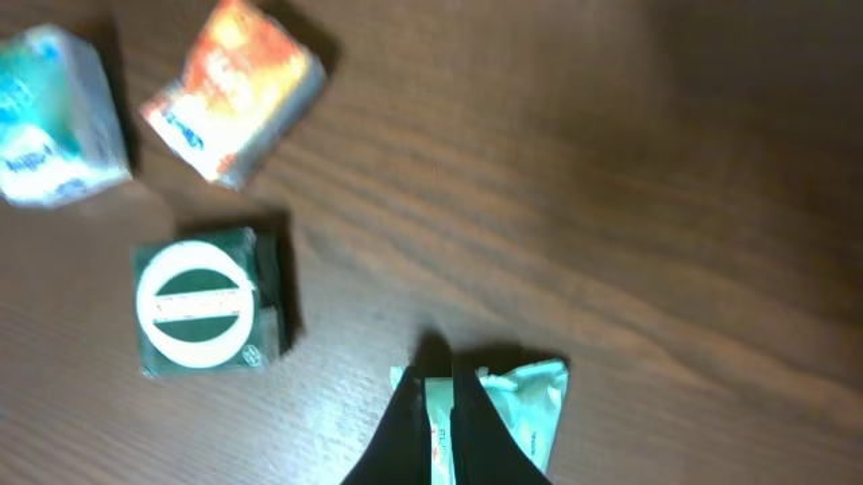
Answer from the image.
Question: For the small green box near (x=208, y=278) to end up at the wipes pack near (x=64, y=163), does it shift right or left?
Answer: left

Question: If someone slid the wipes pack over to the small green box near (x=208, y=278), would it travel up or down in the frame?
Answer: down

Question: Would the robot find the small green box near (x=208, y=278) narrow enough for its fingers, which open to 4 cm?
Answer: No

